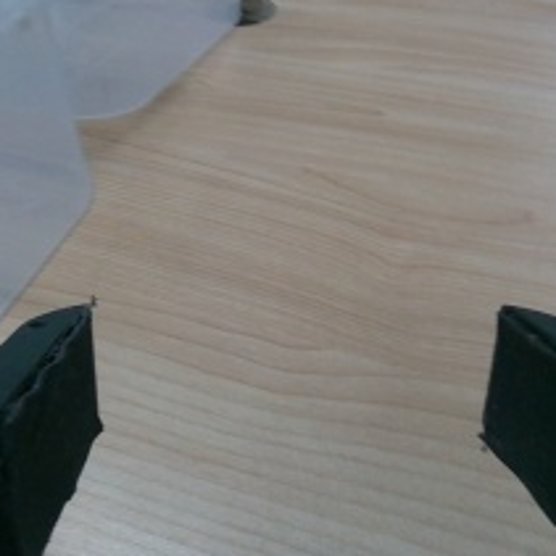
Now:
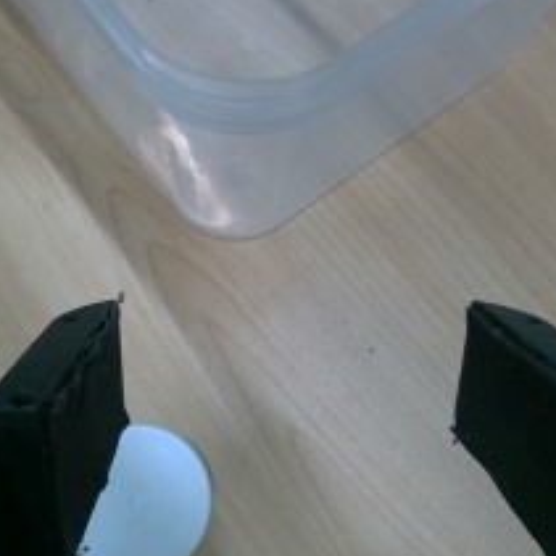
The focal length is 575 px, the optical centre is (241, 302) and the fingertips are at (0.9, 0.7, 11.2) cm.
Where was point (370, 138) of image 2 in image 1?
out of view
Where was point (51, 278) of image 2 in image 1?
out of view
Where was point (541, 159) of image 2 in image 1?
[158, 257]
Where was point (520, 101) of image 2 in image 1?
[116, 224]
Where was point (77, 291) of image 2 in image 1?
out of view
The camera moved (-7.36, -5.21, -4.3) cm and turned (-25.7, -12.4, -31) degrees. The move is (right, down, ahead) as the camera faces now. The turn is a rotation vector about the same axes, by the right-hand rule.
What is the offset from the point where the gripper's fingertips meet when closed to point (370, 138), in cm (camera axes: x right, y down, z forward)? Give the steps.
In image 1: out of view, so can't triangulate
Estimated depth ~ 23.7 cm
Right of the camera = (x - centre x) * depth / focal length = (370 - 241) * 23.7 / 575 = 5.3 cm
Down from the camera = (y - centre y) * depth / focal length = (138 - 302) * 23.7 / 575 = -6.8 cm
Offset = (right, down, depth) - fingertips = (5.3, -6.8, 23.7) - (0.9, 0.7, 11.2) = (4.4, -7.5, 12.5) cm
Would the fingertips close on that exact spot? no
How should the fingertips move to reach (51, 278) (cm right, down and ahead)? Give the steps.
In image 1: out of view, so can't triangulate
Estimated depth ~ 21.9 cm
Right of the camera = (x - centre x) * depth / focal length = (51 - 241) * 21.9 / 575 = -7.2 cm
Down from the camera = (y - centre y) * depth / focal length = (278 - 302) * 21.9 / 575 = -0.9 cm
Offset = (right, down, depth) - fingertips = (-7.2, -0.9, 21.9) - (0.9, 0.7, 11.2) = (-8.1, -1.6, 10.7) cm
Would the fingertips close on that exact spot? no
